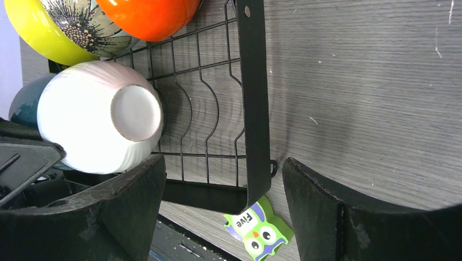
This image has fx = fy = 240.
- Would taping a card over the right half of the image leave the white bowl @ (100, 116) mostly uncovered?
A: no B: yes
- B
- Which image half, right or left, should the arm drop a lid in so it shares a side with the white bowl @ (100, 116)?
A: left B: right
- A
